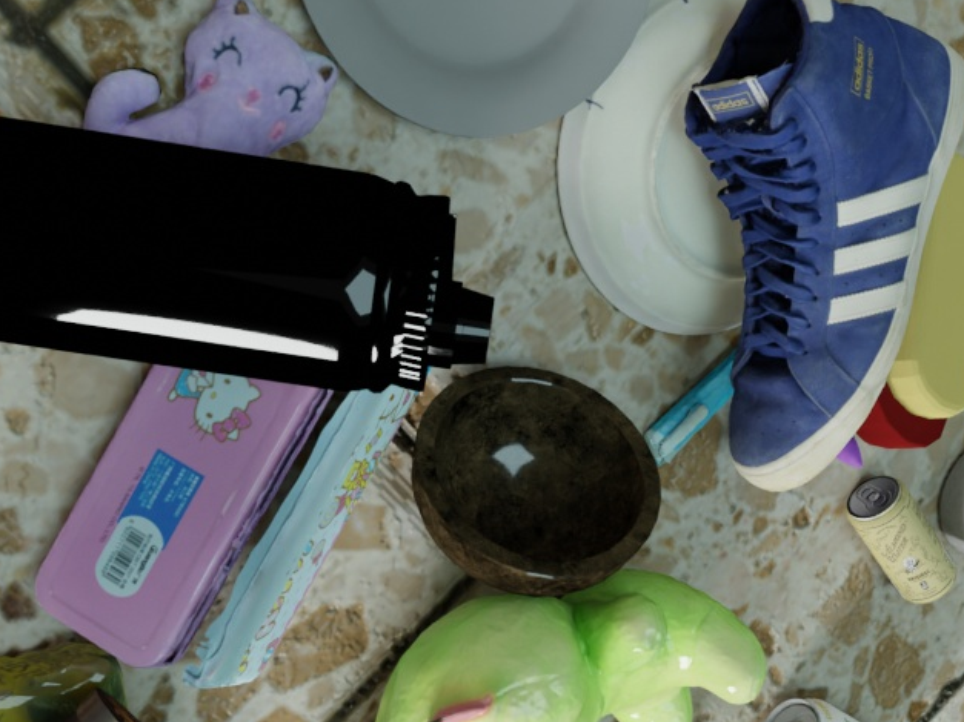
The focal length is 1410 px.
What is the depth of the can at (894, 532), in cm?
84.6
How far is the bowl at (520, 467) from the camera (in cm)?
68.7
